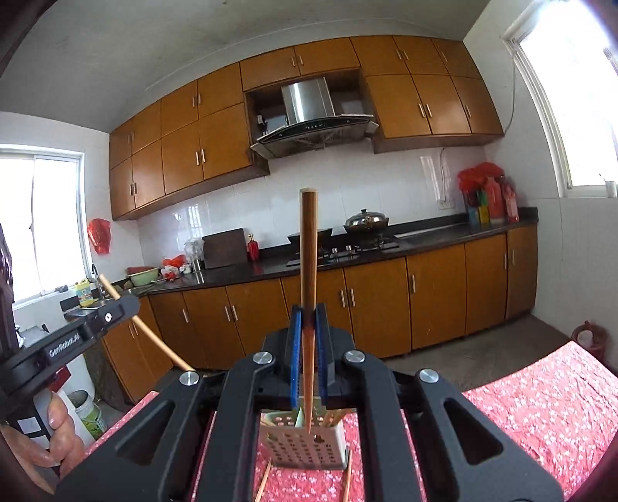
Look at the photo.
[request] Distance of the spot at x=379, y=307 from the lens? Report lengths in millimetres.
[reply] About 1412 mm.
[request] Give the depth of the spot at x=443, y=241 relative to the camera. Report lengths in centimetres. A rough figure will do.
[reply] Maybe 134 cm.
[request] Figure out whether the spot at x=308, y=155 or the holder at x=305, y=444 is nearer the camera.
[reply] Pretty sure it's the holder at x=305, y=444.
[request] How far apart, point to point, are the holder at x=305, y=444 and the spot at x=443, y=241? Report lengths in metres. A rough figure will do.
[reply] approx 1.41 m
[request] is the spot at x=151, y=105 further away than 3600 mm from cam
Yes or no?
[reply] No
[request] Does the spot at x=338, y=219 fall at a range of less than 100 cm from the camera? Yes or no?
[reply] No
